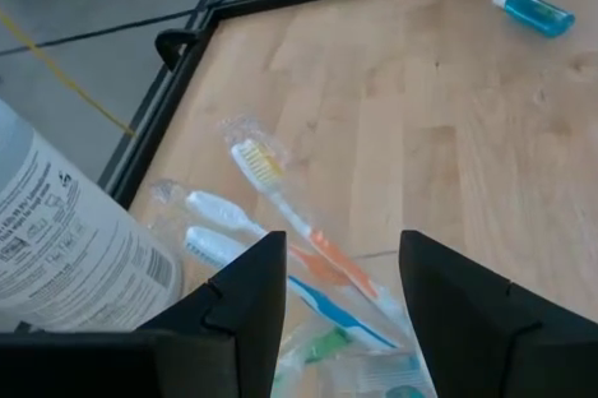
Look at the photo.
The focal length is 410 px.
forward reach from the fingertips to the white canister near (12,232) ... 111 mm
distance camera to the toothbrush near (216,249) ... 193 mm
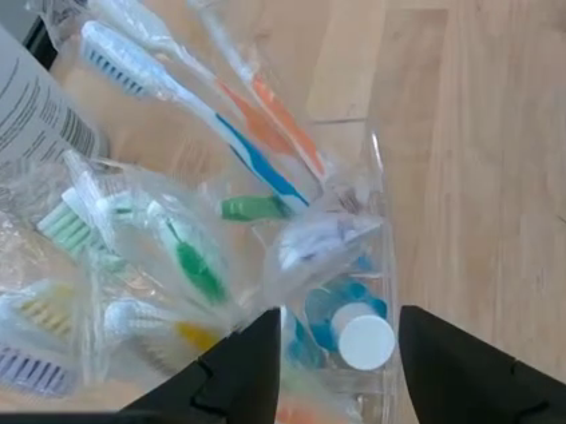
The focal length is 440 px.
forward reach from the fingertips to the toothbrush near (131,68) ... 73 mm
